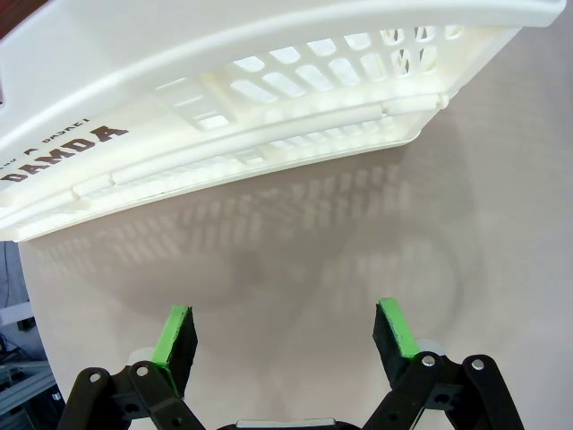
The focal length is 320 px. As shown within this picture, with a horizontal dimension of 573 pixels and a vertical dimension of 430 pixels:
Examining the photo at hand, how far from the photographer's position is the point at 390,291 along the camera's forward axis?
0.709ft

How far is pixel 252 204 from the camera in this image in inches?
8.95

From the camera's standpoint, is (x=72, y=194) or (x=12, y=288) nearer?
(x=72, y=194)

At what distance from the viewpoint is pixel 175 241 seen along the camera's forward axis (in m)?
0.234

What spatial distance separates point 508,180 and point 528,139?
4.4 centimetres

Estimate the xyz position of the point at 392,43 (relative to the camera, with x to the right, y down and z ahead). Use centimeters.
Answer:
(3.2, -5.3, 8.3)

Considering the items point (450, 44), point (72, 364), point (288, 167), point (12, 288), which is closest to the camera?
point (450, 44)

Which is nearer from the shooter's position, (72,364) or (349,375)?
(349,375)

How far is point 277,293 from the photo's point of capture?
0.738 feet

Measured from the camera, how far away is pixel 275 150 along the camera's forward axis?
7.38 inches

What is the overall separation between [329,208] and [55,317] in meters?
0.274

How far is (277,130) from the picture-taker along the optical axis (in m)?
0.133

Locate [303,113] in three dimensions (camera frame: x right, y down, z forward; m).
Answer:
(0.008, -0.043, 0.126)

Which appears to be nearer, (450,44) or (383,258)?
(450,44)

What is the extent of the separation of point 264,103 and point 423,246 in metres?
0.155

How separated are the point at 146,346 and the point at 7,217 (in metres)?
0.149

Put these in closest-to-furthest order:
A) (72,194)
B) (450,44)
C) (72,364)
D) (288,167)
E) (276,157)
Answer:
(450,44) → (72,194) → (276,157) → (288,167) → (72,364)

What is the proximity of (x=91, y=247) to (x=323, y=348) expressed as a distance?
206mm

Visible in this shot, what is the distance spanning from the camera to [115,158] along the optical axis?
0.132 meters

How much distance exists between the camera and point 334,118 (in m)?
0.130

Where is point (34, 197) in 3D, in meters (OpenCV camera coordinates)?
(-0.141, -0.013, 0.144)

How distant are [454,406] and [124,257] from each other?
24.3cm

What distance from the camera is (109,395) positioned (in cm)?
8.2
